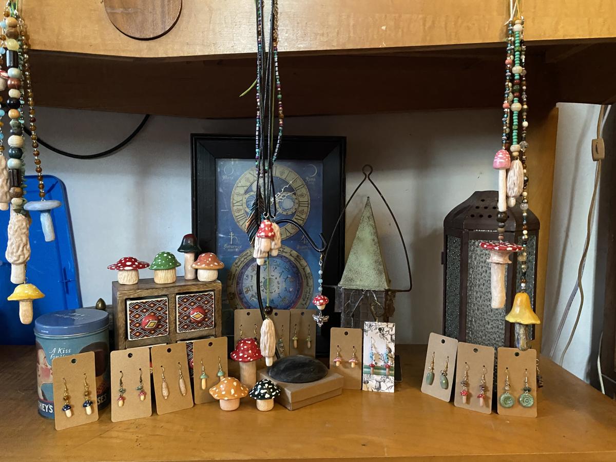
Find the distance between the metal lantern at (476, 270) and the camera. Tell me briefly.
Its depth is about 33.8 inches.
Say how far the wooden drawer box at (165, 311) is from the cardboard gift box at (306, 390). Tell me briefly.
Approximately 8.7 inches.
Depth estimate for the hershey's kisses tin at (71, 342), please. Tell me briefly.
31.6 inches.
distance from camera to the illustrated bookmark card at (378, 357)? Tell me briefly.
Roughly 34.6 inches.
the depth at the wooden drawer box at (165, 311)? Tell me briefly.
About 34.2 inches from the camera.
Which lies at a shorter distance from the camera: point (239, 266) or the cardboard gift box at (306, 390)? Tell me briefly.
That's the cardboard gift box at (306, 390).
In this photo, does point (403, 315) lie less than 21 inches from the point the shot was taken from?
No.
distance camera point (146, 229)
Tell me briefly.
That's 43.0 inches.
